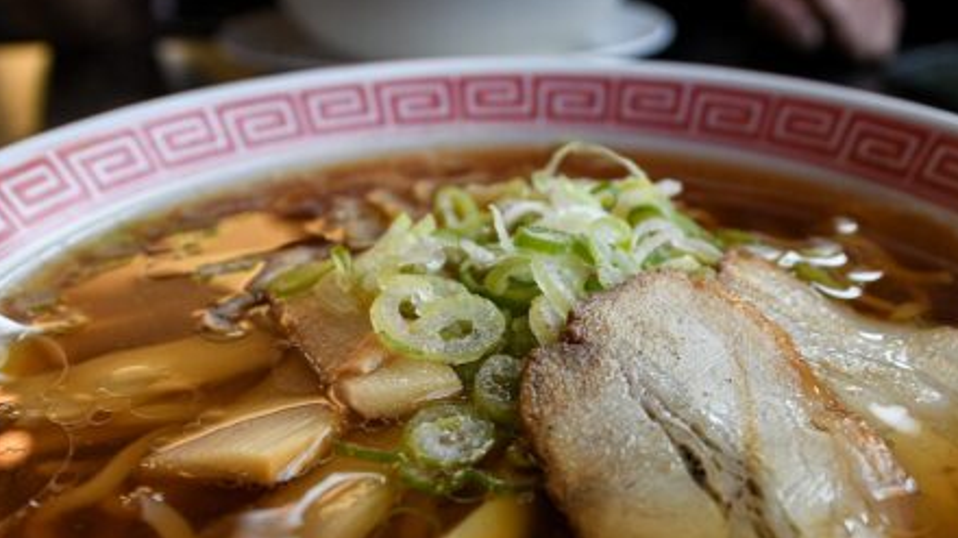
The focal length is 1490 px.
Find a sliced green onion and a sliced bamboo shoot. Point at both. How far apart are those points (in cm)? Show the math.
Sliced green onion: pixel (436, 319), depth: about 23.4 cm
Sliced bamboo shoot: pixel (133, 377), depth: about 24.0 cm
Offset across the image: about 5.0 cm
Depth offset = 24.0 - 23.4 = 0.6 cm
Distance = sqrt(offset across the image^2 + depth offset^2) = sqrt(5.0^2 + 0.6^2) = 5.0 cm
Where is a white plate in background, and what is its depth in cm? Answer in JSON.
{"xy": [301, 53], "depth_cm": 40.4}
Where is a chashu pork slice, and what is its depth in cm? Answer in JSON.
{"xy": [721, 534], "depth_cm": 19.6}
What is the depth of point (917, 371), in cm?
23.2
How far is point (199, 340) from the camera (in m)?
0.25
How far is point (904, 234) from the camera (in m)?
0.28
